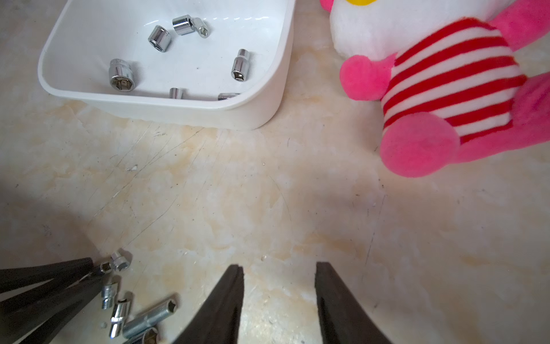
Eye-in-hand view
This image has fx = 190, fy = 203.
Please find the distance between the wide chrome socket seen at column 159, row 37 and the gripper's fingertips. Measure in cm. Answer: ~29.2 centimeters
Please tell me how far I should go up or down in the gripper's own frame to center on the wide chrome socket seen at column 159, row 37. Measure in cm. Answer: up by 11.8 centimeters
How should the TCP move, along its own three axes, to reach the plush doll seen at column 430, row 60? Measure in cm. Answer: right by 9.8 centimeters; up by 9.1 centimeters; forward by 7.8 centimeters
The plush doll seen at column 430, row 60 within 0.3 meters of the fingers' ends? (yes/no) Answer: yes
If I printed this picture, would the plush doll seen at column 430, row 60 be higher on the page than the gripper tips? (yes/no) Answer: yes
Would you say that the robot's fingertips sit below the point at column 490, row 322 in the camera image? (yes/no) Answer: no
